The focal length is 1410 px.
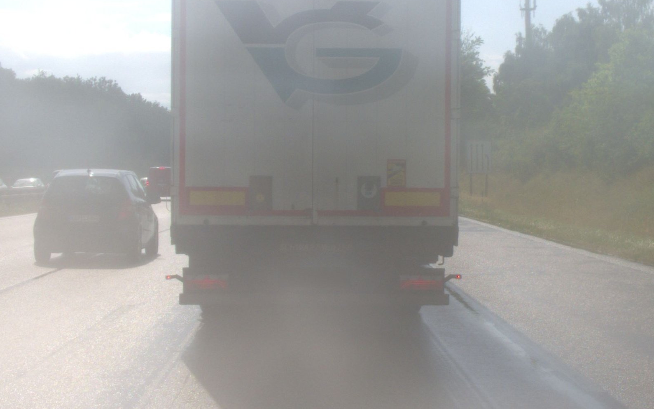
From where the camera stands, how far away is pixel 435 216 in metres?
12.2

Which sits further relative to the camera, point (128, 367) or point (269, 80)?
point (269, 80)

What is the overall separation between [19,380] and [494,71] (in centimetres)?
475

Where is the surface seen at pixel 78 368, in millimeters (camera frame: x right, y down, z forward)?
(-1922, 1261, 10929)

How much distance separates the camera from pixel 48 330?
13128 millimetres

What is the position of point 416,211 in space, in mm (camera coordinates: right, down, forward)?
(775, 58, 12213)

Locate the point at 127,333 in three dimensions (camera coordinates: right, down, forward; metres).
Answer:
(-1.83, 1.18, 12.98)

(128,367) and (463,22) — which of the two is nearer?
(128,367)

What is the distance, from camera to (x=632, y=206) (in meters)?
53.6

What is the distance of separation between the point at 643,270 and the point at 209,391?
45.1 feet

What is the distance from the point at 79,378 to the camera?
10460mm

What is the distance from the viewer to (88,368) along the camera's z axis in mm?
10810

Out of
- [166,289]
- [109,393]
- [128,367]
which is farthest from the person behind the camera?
[166,289]

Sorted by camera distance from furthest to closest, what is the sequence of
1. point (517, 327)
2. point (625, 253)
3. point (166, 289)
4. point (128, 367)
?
point (625, 253) > point (517, 327) > point (166, 289) > point (128, 367)

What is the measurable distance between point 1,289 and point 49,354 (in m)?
6.52

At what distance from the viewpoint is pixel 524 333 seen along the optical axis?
13.7 metres

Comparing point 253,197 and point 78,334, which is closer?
point 253,197

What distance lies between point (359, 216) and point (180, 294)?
1687 mm

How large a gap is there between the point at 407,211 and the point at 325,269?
3008 mm

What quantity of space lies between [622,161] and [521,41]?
57.7 meters

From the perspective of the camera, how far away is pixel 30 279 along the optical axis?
19.7 m

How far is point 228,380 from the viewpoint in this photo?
1033 centimetres

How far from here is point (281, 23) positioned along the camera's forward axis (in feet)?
40.1
